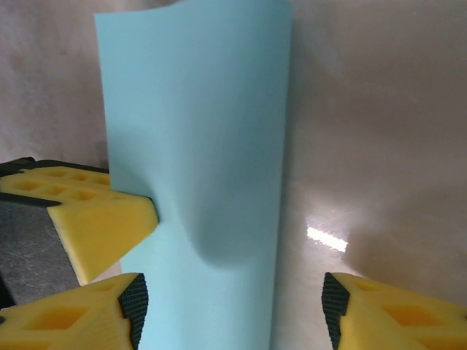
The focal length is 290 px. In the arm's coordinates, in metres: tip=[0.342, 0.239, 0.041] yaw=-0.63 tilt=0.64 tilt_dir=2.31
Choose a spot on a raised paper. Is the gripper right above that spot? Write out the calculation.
Raised paper: at (205, 146)
Going straight down, the gripper lands at: (274, 249)
Gap right in the picture ≈ -0.024 m
Gap up in the picture ≈ 0.041 m
Picture right, in the arm's axes = (cos(yaw), sin(yaw)) = (cos(-0.63), sin(-0.63)) = (0.808, -0.589)
Picture up, in the arm's axes = (-sin(yaw), cos(yaw)) = (0.589, 0.808)
Move = gap right · picture right + gap up · picture up = -0.024 · (0.808, -0.589) + 0.041 · (0.589, 0.808) = (0.005, 0.047) m
Target = tip + move = (0.342, 0.239) + (0.005, 0.047) = (0.347, 0.286) m
Distance to move = √(0.005² + 0.047²) = 0.047 m
Lined up (within 0.02 m)? 0.047 ≥ 0.02, so no
